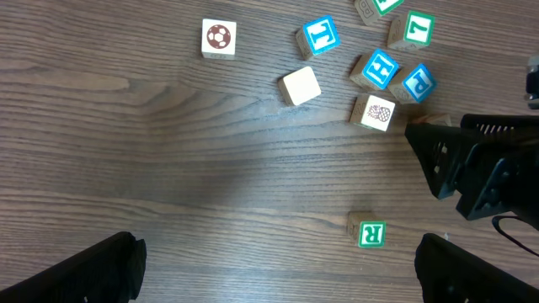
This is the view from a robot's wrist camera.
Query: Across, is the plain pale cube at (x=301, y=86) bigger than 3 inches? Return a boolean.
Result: false
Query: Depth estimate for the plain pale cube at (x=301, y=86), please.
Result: I'd say 26.4 centimetres.
